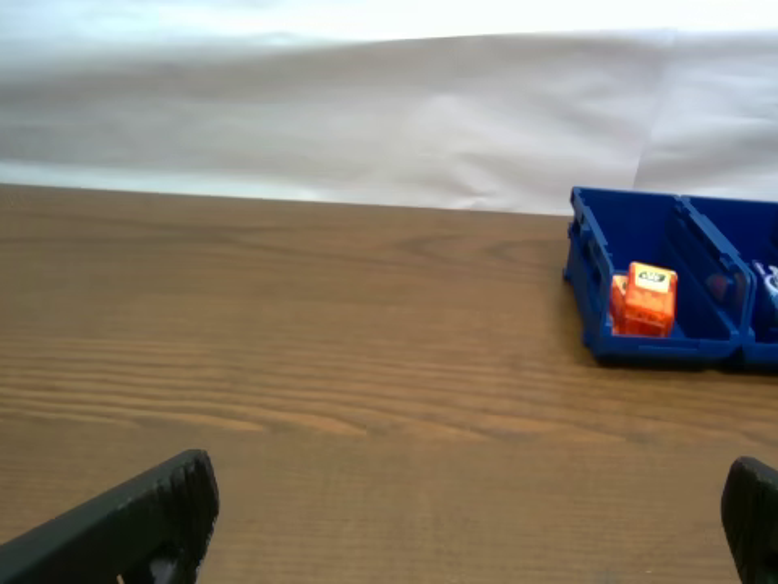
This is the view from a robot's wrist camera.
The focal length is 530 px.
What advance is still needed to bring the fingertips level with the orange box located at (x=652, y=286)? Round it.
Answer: 30 cm ahead.
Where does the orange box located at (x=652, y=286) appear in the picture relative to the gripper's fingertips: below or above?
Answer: In the picture, the orange box located at (x=652, y=286) is above the gripper's fingertips.
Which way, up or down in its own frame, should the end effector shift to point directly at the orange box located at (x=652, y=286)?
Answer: It's down in the gripper's frame.
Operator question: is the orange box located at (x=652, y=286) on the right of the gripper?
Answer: Yes
